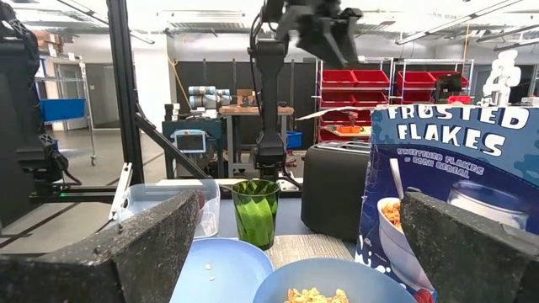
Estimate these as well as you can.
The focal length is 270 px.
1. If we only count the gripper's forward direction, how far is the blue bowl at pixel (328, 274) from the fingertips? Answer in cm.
18.0 centimeters or so.
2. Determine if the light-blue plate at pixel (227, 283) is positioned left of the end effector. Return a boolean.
True
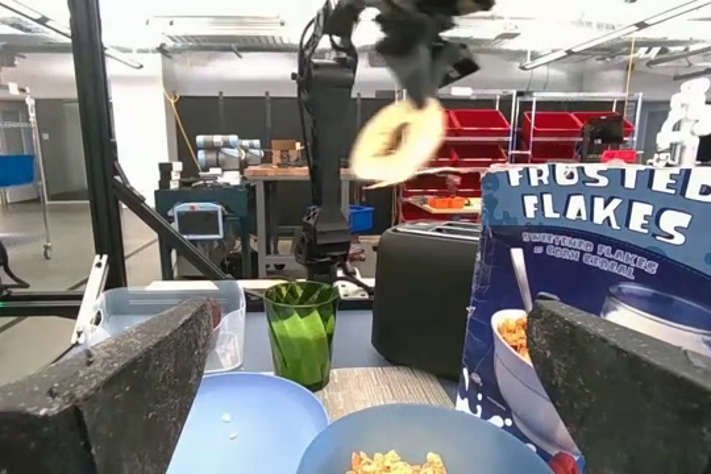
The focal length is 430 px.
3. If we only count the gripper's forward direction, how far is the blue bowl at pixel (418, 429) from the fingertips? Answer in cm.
18.0 centimeters or so.
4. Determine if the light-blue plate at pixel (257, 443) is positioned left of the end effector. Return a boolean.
True
